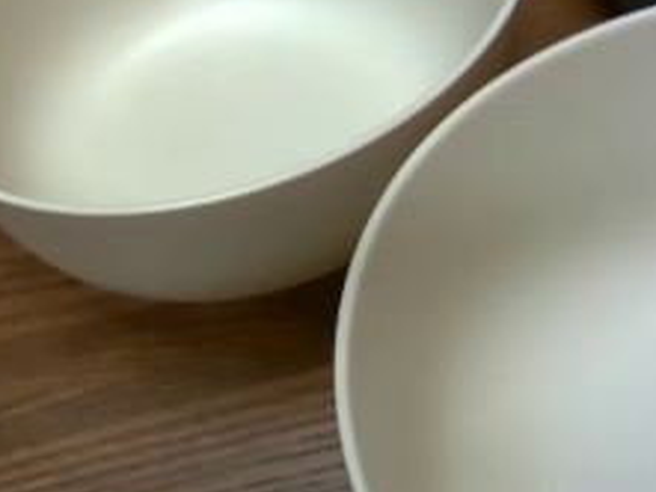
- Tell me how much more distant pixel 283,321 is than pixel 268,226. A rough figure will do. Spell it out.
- Four centimetres
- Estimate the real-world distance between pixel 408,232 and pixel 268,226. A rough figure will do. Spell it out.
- Three centimetres
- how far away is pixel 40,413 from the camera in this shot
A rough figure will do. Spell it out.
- Twenty-four centimetres
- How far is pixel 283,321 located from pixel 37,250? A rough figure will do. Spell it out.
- Seven centimetres
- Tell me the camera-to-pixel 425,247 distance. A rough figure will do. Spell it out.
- Twenty-one centimetres
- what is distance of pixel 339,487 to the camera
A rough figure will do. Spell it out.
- Twenty-two centimetres
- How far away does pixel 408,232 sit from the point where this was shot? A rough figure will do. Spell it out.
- Twenty centimetres
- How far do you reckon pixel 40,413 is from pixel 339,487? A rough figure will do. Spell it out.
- Eight centimetres
